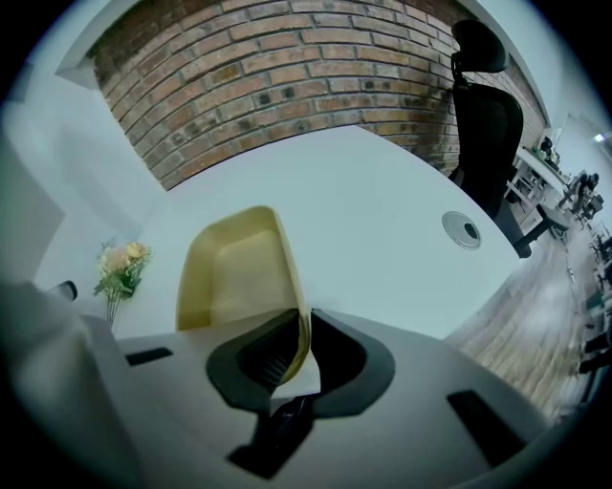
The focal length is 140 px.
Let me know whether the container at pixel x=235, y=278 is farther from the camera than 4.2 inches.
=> yes
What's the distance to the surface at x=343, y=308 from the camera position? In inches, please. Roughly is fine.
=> 5
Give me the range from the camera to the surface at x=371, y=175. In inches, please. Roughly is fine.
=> 9
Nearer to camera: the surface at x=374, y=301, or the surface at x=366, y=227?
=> surface at x=374, y=301
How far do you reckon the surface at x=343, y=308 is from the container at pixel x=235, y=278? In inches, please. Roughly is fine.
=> 5
